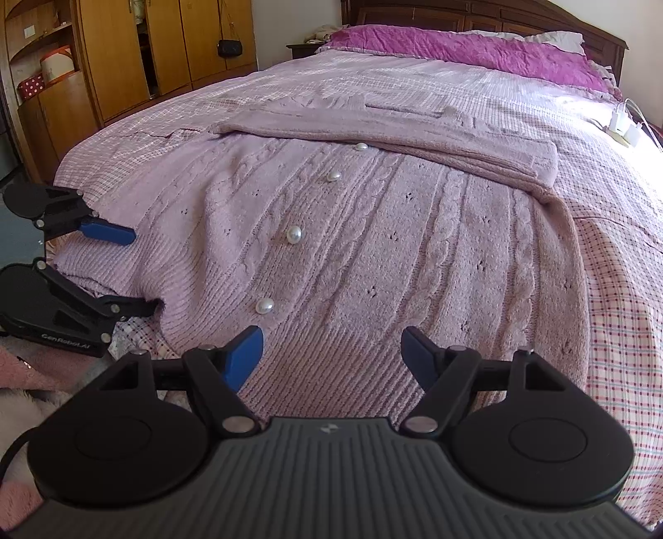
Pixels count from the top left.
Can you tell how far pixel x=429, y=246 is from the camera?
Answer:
around 22.6 cm
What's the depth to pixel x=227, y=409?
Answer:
around 6.1 cm
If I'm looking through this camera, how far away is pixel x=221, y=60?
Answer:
around 209.3 cm
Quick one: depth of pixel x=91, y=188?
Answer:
around 31.3 cm
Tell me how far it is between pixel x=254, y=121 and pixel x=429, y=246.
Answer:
around 31.6 cm
